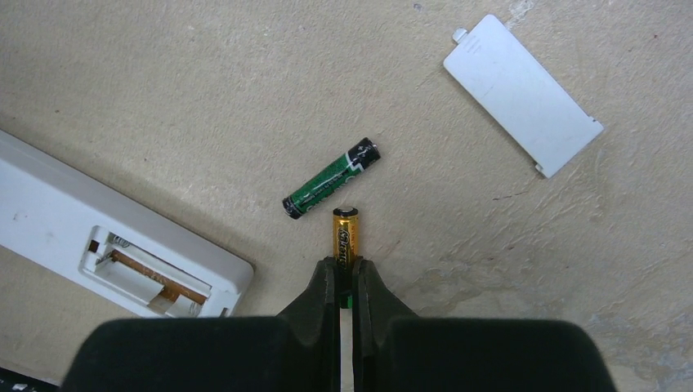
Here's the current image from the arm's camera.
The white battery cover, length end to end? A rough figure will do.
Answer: 6 cm
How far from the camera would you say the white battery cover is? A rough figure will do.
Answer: 13 cm
